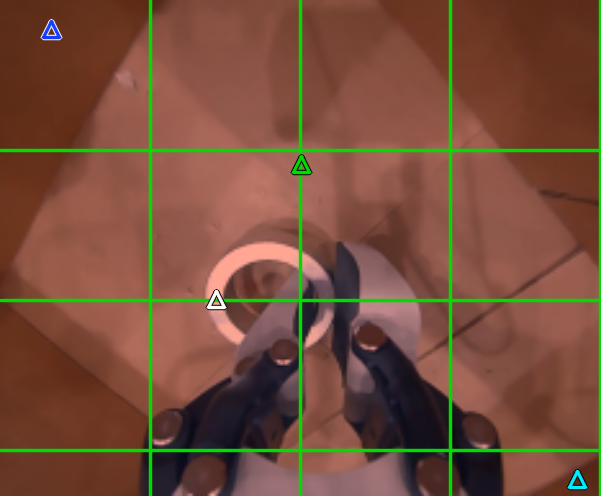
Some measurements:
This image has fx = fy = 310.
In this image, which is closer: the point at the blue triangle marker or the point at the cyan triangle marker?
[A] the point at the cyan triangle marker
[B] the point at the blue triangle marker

[B] the point at the blue triangle marker

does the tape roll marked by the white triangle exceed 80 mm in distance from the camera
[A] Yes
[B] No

[A] Yes

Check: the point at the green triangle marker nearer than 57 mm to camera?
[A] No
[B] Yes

[A] No

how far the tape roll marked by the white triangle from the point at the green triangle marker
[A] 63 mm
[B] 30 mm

[A] 63 mm

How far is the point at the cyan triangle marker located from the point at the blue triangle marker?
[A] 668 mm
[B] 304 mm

[B] 304 mm

